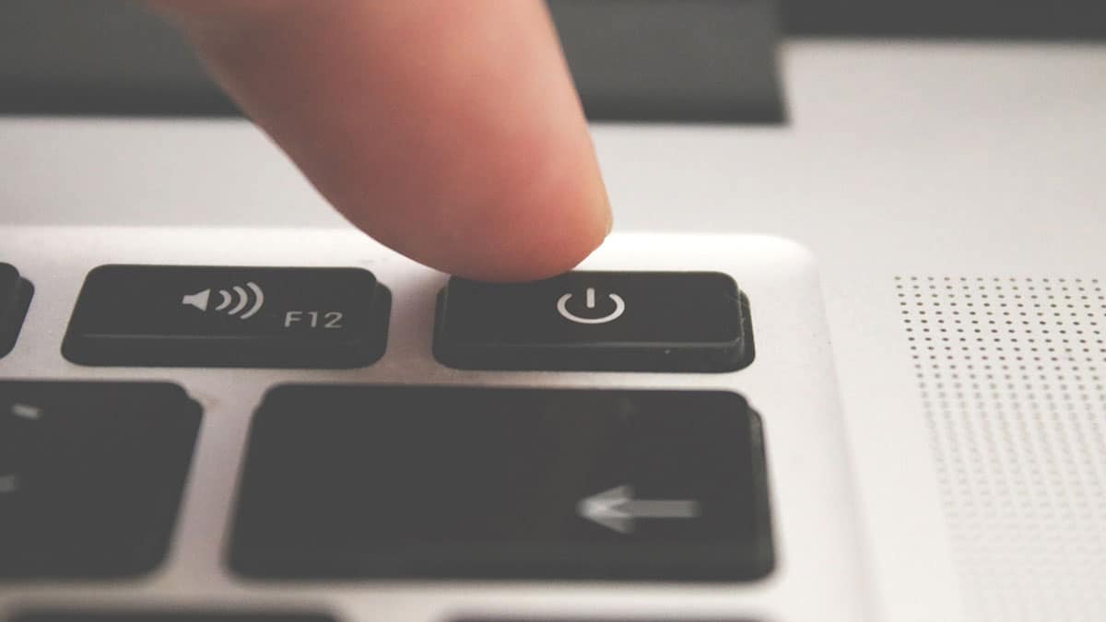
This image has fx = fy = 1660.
Operator: What is the depth value of the f12 key seen at (228, 317)? Use a full sentence.
Robot: The f12 key seen at (228, 317) has a depth from the camera of 8.6cm.
Operator: Depth estimate for the black key seen at (504, 487), please. Use a full sentence.
Robot: The camera is separated from the black key seen at (504, 487) by 8.0cm.
Operator: Give an estimate of the overall length of the f12 key seen at (228, 317). Use a full sentence.
Robot: In the real world, the longest dimension of the f12 key seen at (228, 317) is about 1.6cm.
Operator: what length is the power button seen at (597, 323)
Use a full sentence.
Robot: The physical length of the power button seen at (597, 323) comes to roughly 1.6cm.
